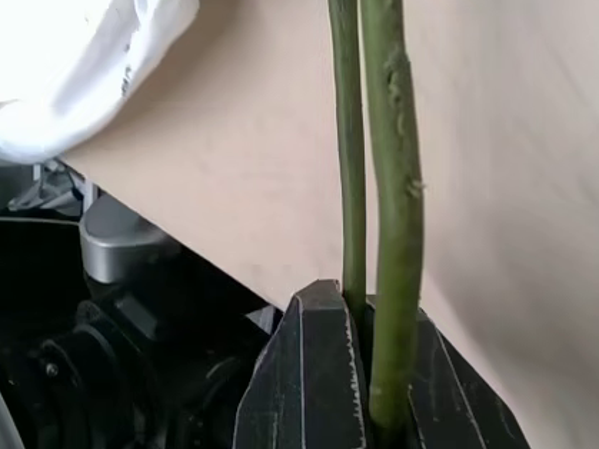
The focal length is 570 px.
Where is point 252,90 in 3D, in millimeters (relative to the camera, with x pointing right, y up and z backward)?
(-13, 38, -165)

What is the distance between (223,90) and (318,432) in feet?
0.434

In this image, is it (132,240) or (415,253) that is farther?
(132,240)

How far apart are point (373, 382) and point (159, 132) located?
15.7 cm

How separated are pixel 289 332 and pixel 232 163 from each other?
110mm

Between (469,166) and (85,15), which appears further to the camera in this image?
(85,15)

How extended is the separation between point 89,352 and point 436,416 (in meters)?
0.322

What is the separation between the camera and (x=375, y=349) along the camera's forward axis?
0.064 m

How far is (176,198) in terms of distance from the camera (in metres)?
0.202

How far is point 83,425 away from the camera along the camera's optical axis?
1.052 feet

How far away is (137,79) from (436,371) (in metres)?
0.151

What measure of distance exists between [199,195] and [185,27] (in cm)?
5.4

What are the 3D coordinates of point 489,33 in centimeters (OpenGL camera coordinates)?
(3.9, 3.9, -11.7)

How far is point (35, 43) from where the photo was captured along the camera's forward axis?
252mm

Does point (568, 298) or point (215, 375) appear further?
point (215, 375)

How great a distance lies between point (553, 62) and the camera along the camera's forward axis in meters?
0.109

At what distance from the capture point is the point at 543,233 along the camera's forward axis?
114mm

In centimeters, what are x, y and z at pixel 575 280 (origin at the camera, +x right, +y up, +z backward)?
(5.5, -1.1, -11.0)

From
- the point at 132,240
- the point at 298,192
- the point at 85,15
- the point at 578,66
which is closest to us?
the point at 578,66

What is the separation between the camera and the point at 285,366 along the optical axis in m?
0.069

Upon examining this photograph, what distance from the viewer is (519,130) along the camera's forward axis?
11.5cm

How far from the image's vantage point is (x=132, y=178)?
219 millimetres

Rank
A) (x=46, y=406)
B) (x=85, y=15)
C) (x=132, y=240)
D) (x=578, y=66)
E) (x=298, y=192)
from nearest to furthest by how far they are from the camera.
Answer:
(x=578, y=66), (x=298, y=192), (x=85, y=15), (x=46, y=406), (x=132, y=240)
